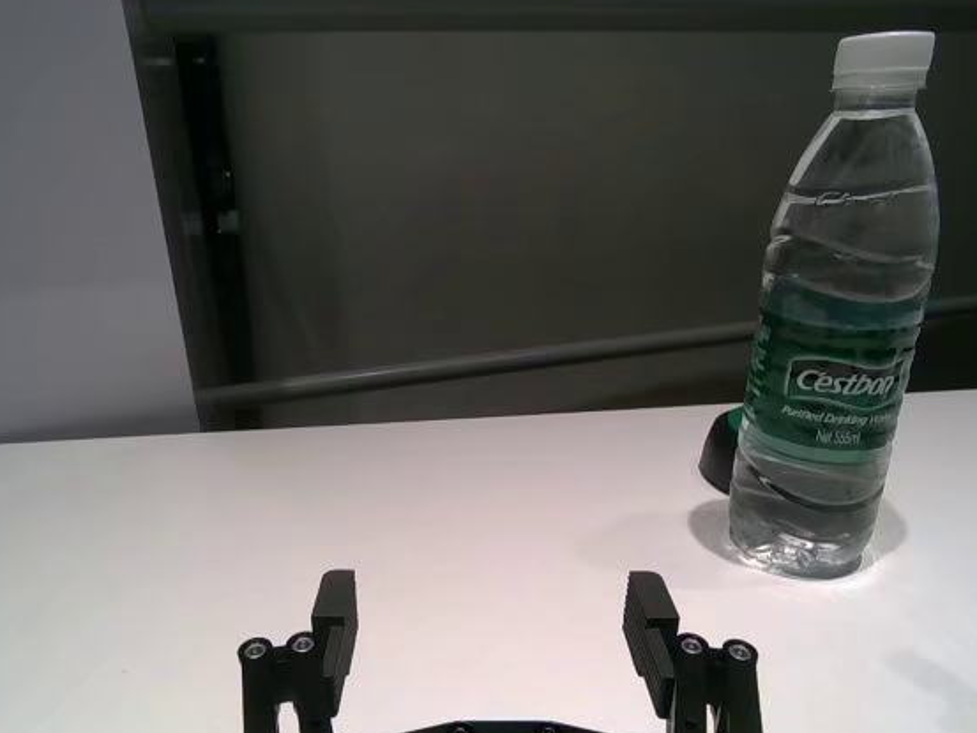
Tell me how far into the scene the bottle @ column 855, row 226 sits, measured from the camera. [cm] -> 26.1
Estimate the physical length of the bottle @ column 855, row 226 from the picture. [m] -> 0.226
